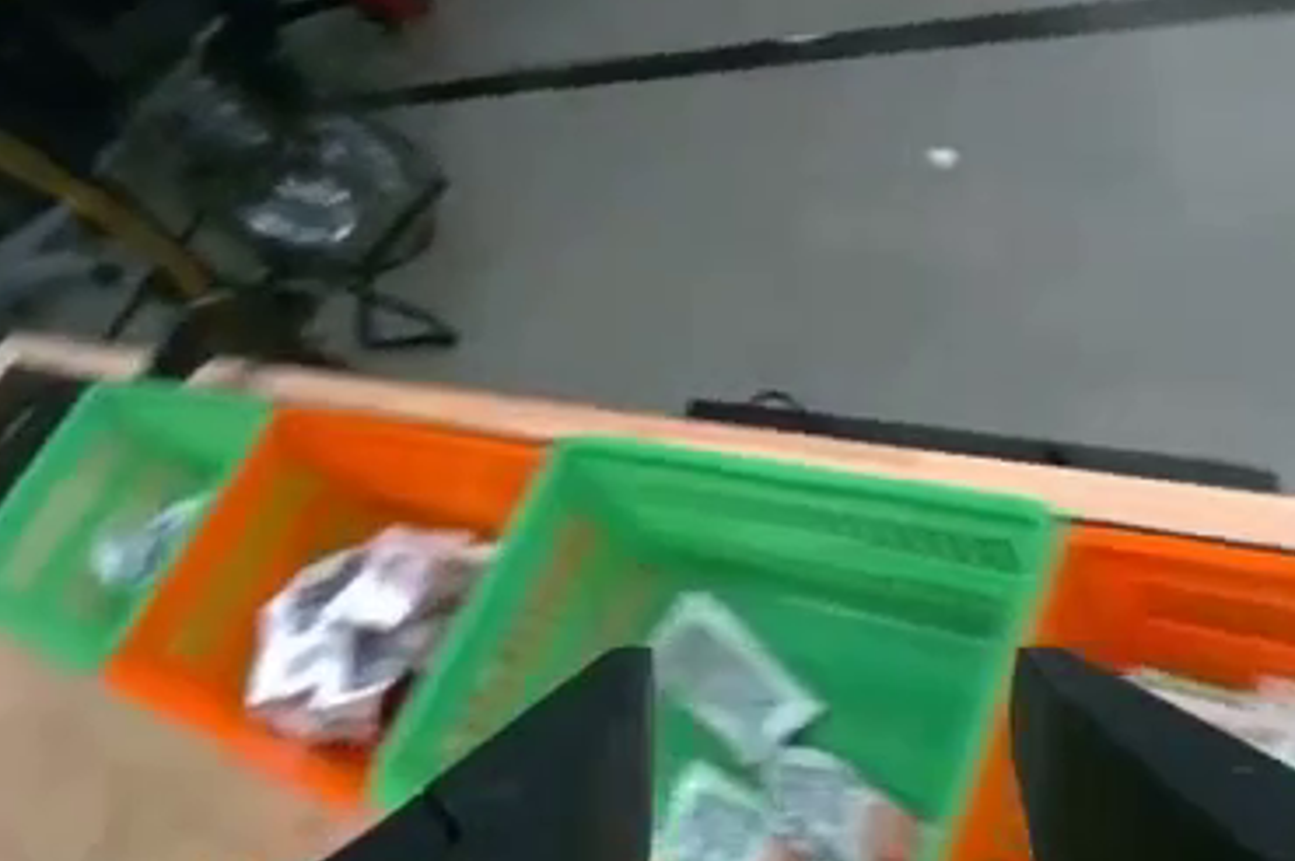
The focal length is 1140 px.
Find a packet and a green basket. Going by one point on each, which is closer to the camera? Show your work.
Packet: at (848, 831), depth ≈ 26.9 cm
Green basket: at (148, 442), depth ≈ 51.0 cm
Compare the depths: 26.9 < 51.0
Closer: packet
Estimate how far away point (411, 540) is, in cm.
39.7
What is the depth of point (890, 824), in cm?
26.4
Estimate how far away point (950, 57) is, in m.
1.83
